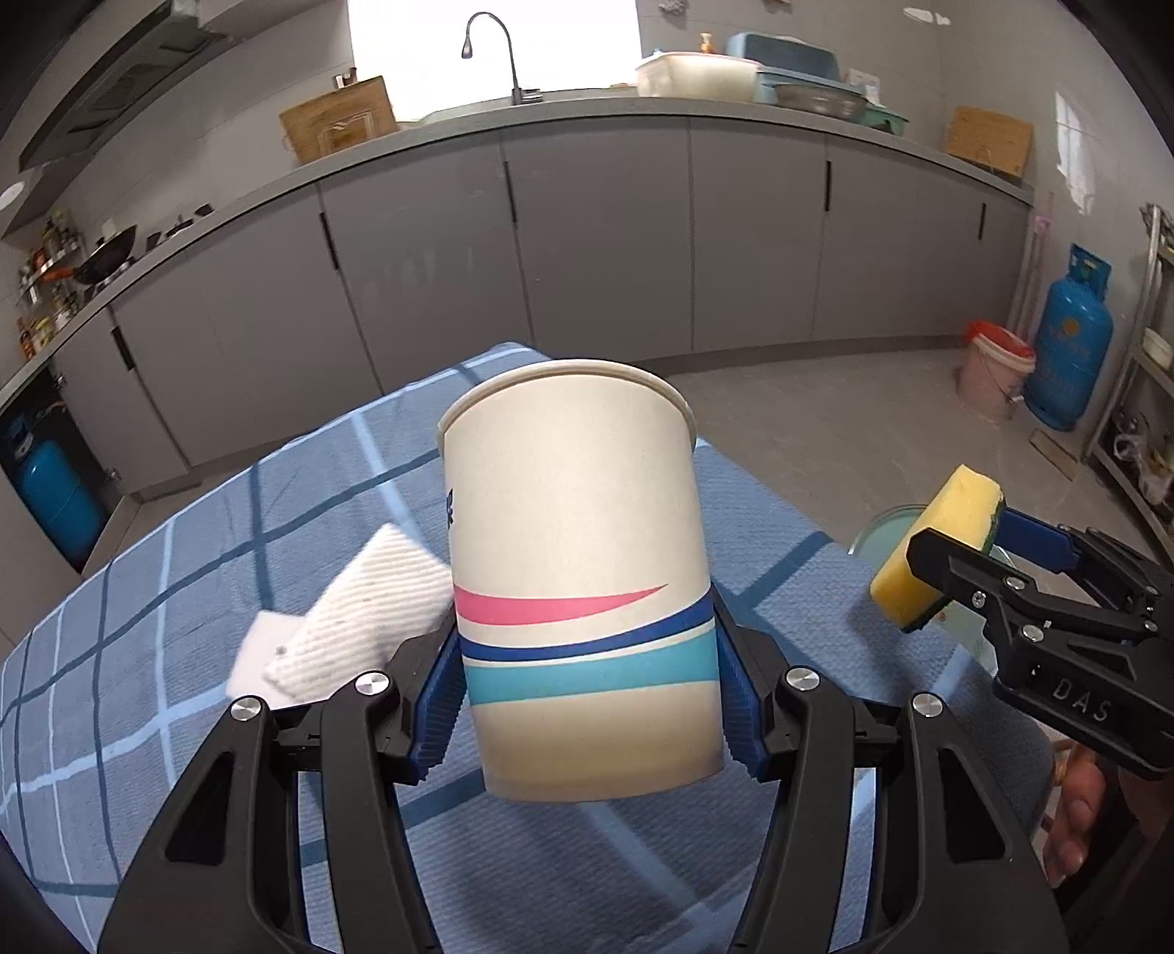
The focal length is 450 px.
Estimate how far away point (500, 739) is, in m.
0.08
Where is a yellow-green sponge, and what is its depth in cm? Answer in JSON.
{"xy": [963, 511], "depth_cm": 12.4}
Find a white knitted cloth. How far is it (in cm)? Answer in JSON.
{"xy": [393, 591], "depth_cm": 19.3}
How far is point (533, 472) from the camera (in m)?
0.09
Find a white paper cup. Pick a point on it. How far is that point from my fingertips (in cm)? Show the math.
Where the fingertips would meet: pixel (580, 600), depth ~ 13.1 cm
White paper cup: pixel (577, 544), depth ~ 8.1 cm
Forward = object depth - fingertip depth = 8.1 - 13.1 = -5.0 cm
Right of the fingertips ~ -0.1 cm
Down from the fingertips ~ -2.3 cm
Total distance = sqrt(forward**2 + right**2 + down**2) = sqrt((-5.0)**2 + (-0.1)**2 + (-2.3)**2) = 5.5 cm
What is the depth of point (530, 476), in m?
0.09
